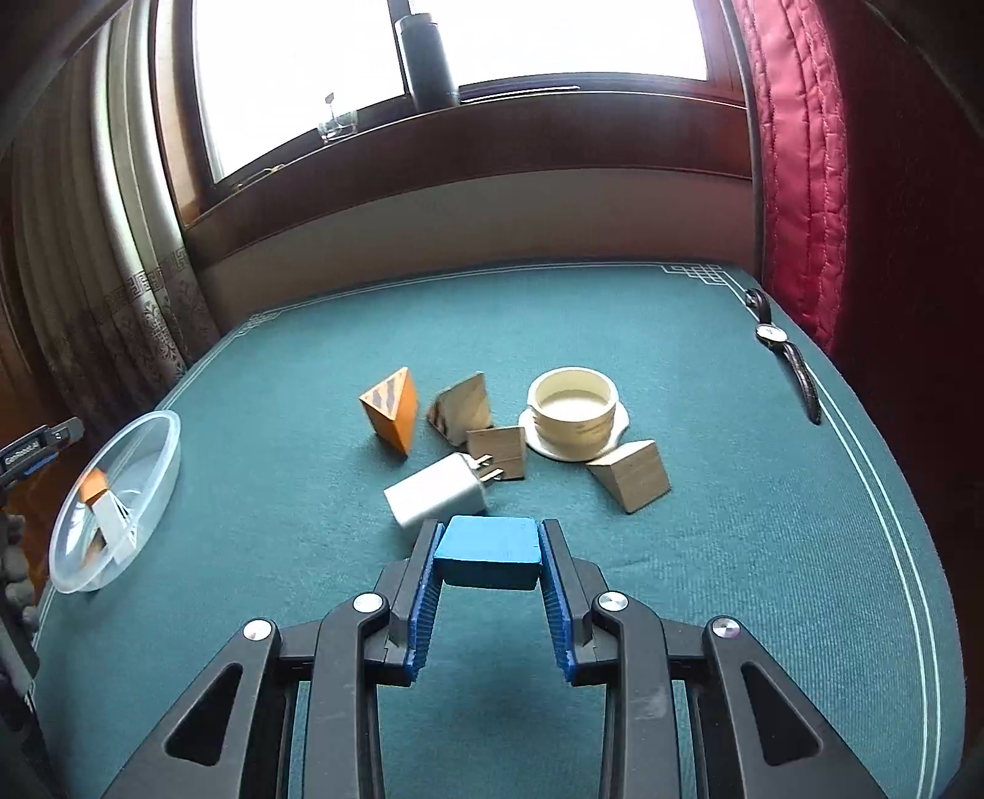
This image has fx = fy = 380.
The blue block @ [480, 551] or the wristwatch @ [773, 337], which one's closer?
blue block
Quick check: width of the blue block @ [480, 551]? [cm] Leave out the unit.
3.0
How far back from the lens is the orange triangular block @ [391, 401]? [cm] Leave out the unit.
22.1
